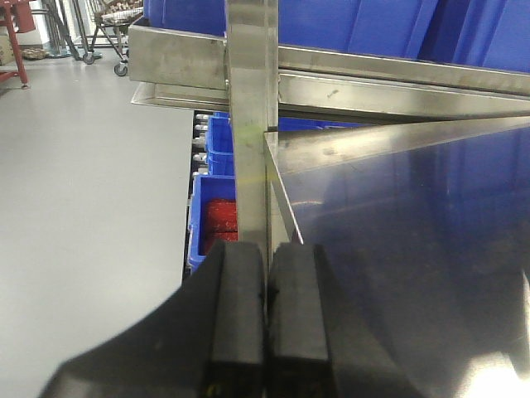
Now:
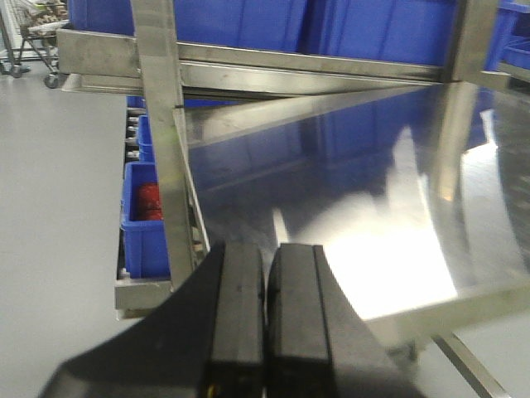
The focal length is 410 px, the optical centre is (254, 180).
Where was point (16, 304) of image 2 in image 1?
[70, 310]
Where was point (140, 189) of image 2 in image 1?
[209, 207]
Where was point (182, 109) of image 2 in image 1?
[276, 133]
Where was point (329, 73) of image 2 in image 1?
[469, 89]
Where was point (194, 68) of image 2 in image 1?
[296, 80]
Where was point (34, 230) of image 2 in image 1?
[94, 228]
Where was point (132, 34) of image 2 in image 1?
[221, 34]
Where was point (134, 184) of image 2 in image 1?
[202, 200]
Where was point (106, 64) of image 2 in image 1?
[186, 71]
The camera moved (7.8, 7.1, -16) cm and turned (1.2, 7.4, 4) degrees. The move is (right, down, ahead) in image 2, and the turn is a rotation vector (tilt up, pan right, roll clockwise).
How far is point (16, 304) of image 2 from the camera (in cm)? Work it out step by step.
Same point in image 1: (70, 310)
Lens distortion: small
Without the rotation = (70, 310) rotated by (-1.2, -7.4, -4) degrees = (11, 344)
Disparity in y = 344 - 304 = 40 px
Pixels from centre = 344 - 180 = 164 px
Depth = (focal length * move down - pixels from centre * move ahead) / disparity = (410 * 7.1 - 164 * (-16)) / 40 = (2911 - (-2624)) / 40 = 5535 / 40 = 138.4 cm
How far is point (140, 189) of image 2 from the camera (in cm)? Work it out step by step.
Same point in image 1: (209, 207)
Lens distortion: small
Without the rotation = (209, 207) rotated by (-1.2, -7.4, -4) degrees = (157, 221)
Disparity in y = 221 - 189 = 32 px
Pixels from centre = 221 - 180 = 41 px
Depth = (focal length * move down - pixels from centre * move ahead) / disparity = (410 * 7.1 - 41 * (-16)) / 32 = (2911 - (-656)) / 32 = 3567 / 32 = 111.5 cm
